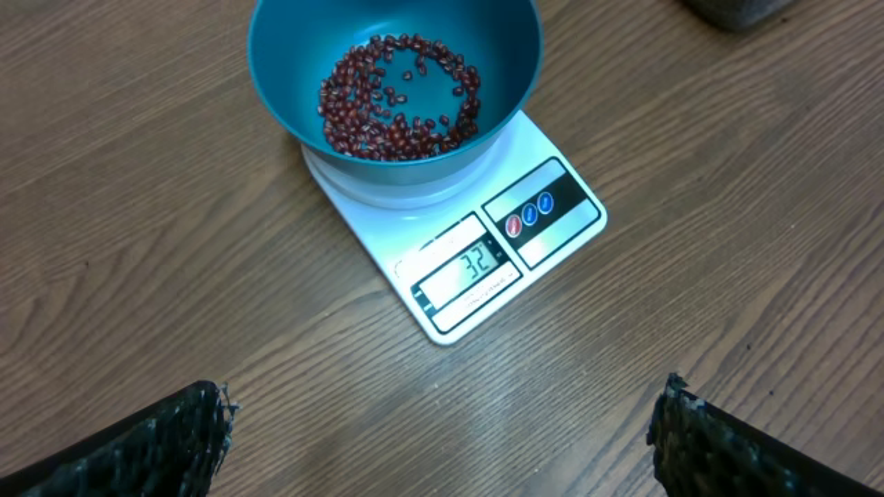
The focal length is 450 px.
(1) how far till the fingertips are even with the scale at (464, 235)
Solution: Ignoring sideways offset, the scale at (464, 235) is ahead of the fingertips along the gripper's axis by 0.206 metres.
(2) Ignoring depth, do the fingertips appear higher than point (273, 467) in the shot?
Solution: Yep.
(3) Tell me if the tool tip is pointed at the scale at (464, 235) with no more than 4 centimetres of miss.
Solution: nope
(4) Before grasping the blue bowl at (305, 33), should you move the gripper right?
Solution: nope
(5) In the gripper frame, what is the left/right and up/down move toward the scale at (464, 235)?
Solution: The sideways and vertical offset from the gripper's axis to the scale at (464, 235) is 0.014 metres to the right and 0.052 metres down.
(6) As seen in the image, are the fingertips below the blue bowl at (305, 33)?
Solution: Yep.
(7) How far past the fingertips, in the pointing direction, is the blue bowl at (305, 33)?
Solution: The axial distance from the jaws to the blue bowl at (305, 33) is 0.255 metres.
